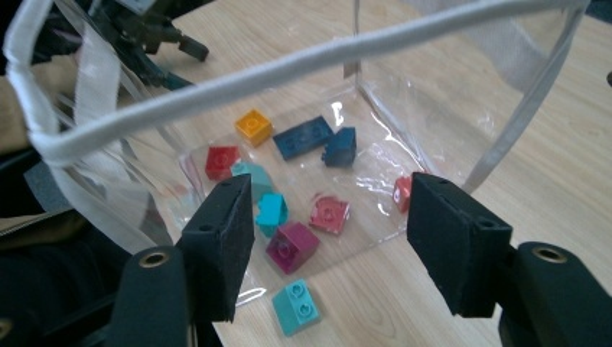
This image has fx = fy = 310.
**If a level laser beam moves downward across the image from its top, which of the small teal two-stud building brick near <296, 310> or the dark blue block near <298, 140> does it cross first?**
the dark blue block

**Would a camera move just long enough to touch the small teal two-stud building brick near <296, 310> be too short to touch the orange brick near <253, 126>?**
yes

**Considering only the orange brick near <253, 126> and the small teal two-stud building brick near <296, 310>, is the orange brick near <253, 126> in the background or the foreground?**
the background

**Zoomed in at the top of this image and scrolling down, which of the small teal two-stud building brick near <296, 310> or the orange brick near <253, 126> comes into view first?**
the orange brick

